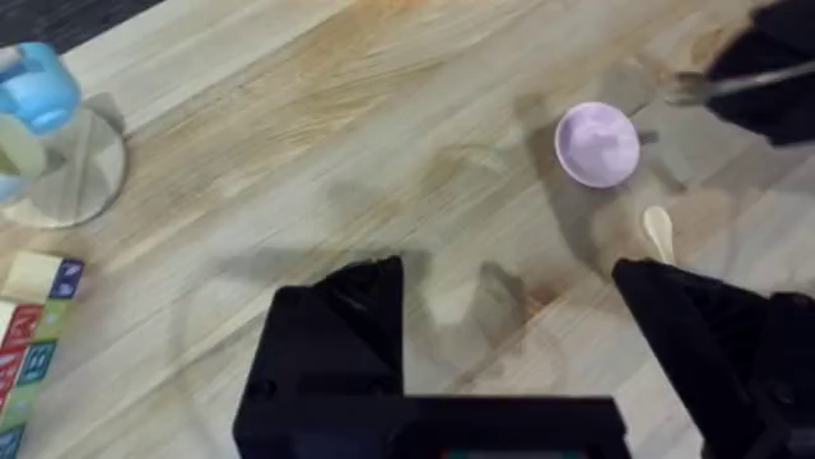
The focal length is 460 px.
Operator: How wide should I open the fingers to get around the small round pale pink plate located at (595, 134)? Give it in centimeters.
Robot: 9.5 cm
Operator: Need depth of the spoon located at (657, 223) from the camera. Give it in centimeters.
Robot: 50.3 cm
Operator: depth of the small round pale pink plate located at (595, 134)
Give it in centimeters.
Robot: 51.1 cm
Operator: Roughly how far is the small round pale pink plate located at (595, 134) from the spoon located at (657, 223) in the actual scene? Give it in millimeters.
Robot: 118 mm
